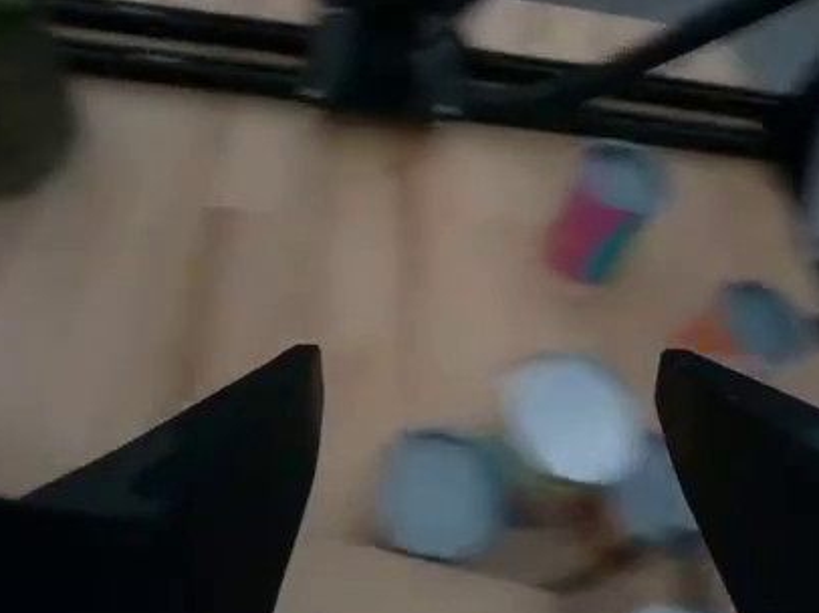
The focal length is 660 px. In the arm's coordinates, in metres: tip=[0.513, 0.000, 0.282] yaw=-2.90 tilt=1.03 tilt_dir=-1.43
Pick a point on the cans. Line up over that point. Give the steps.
Cans: pixel (571, 416)
Spot straight below the gripper: below the image
Gap right in the image ≈ 0.079 m
Gap up in the image ≈ 0.088 m
Image right, in the arm's axes = (cos(yaw), sin(yaw)) = (cos(-2.90), sin(-2.90)) = (-0.971, -0.239)
Image up, in the arm's axes = (-sin(yaw), cos(yaw)) = (0.239, -0.971)
Move = gap right × image right + gap up × image up = 0.079 × (-0.971, -0.239) + 0.088 × (0.239, -0.971) = (-0.056, -0.104) m
Goal = tip + move = (0.513, 0.000) + (-0.056, -0.104) = (0.457, -0.104) m
Length of the move = √((-0.056)² + (-0.104)²) = 0.118 m
Lined up to begin with (within 0.02 m)? 0.118 ≥ 0.02, so no
